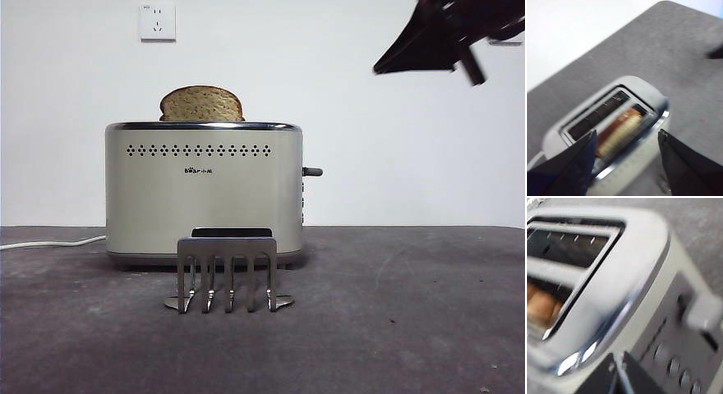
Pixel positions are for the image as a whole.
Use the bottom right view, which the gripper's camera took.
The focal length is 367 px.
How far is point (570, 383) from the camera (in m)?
0.246
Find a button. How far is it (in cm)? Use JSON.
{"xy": [708, 311], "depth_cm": 25.7}
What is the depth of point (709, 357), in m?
0.313
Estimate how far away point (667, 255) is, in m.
0.262
